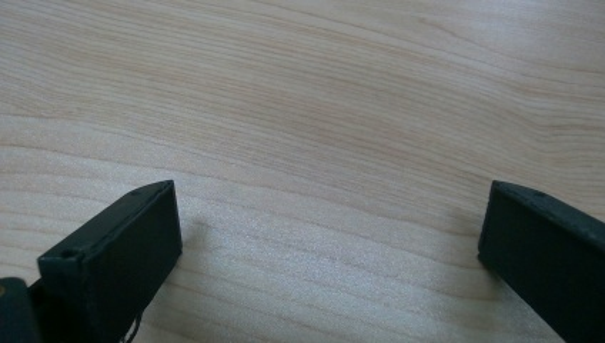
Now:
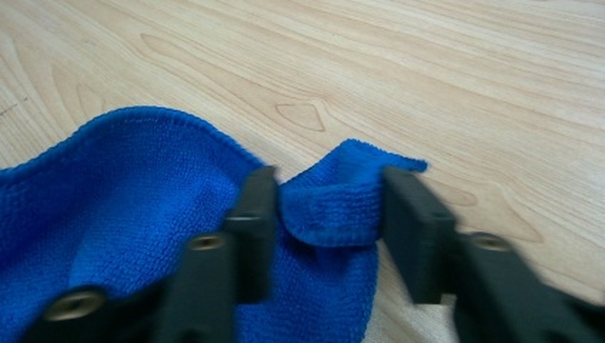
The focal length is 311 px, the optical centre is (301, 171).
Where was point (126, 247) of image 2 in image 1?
out of view
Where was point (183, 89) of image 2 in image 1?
out of view
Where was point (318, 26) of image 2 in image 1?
out of view
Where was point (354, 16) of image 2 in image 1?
out of view
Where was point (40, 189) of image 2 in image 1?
out of view
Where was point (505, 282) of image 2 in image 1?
on the gripper
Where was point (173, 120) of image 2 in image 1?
out of view
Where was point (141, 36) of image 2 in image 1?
out of view
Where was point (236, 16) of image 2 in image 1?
out of view
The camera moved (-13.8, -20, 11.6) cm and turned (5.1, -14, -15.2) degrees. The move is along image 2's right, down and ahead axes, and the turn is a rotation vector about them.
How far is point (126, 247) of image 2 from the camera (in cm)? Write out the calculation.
In image 1: out of view, so can't triangulate
Depth ≈ 8.9 cm
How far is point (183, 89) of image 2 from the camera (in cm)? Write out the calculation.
In image 1: out of view, so can't triangulate
Depth ≈ 18.0 cm
